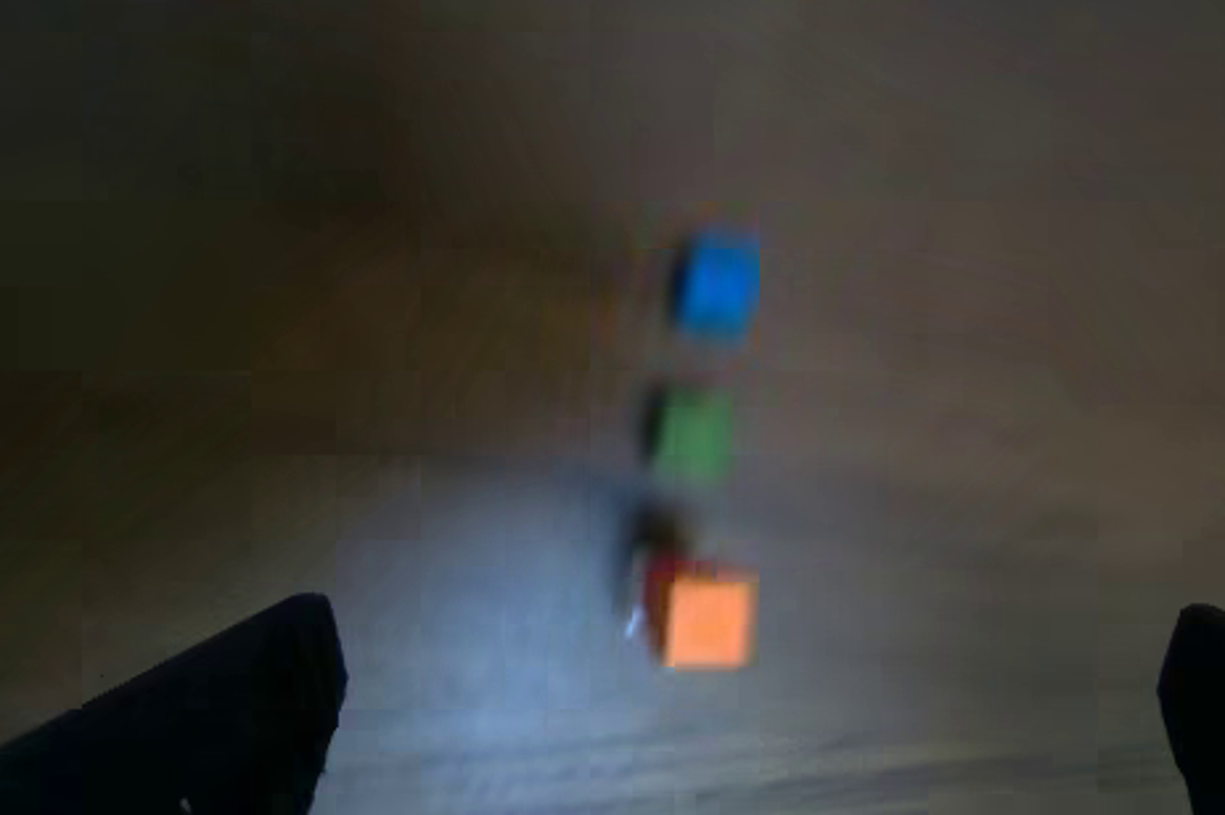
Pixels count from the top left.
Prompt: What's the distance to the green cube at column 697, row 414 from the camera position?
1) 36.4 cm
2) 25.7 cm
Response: 1

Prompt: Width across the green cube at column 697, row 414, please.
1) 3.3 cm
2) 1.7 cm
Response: 1

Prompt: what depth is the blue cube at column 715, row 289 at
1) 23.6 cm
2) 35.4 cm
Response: 2

